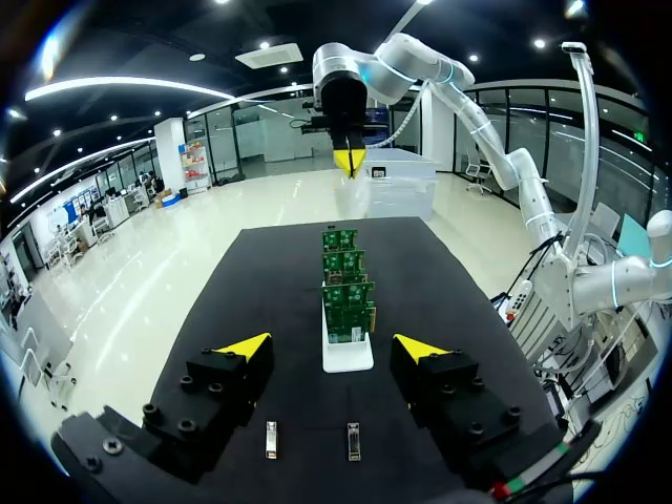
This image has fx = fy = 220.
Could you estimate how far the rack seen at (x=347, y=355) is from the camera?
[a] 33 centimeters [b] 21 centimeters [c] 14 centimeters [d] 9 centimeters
a
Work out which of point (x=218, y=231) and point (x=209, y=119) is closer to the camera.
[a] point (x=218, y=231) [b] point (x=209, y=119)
a
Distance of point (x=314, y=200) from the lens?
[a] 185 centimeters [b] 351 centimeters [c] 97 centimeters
b
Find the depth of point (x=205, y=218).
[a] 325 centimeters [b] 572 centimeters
a
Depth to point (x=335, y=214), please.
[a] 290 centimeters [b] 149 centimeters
a
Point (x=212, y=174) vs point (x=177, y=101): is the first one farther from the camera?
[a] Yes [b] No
a
